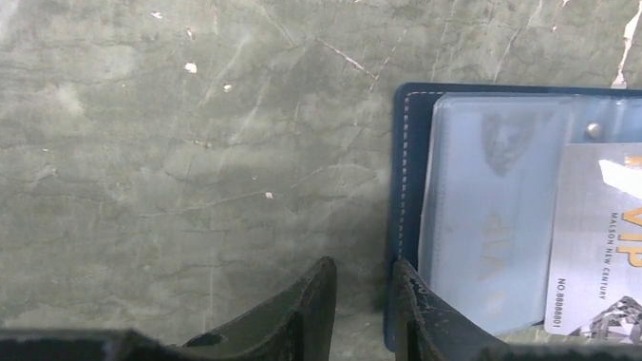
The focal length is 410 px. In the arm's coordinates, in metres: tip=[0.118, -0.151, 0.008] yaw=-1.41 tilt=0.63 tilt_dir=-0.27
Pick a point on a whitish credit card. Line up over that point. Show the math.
Whitish credit card: at (639, 190)
Going straight down, the gripper lands at: (359, 259)
Offset right in the image ~ 0.101 m
Offset up in the image ~ 0.027 m
Image right, in the arm's axes = (cos(yaw), sin(yaw)) = (cos(-1.41), sin(-1.41)) = (0.160, -0.987)
Image up, in the arm's axes = (-sin(yaw), cos(yaw)) = (0.987, 0.160)
Move = offset right * image right + offset up * image up = 0.101 * (0.160, -0.987) + 0.027 * (0.987, 0.160) = (0.043, -0.095) m
Goal = tip + move = (0.118, -0.151) + (0.043, -0.095) = (0.161, -0.246) m
Distance to move = sqrt(0.043**2 + (-0.095)**2) = 0.104 m
Lined up to begin with (within 0.02 m)? 0.104 >= 0.02, so no
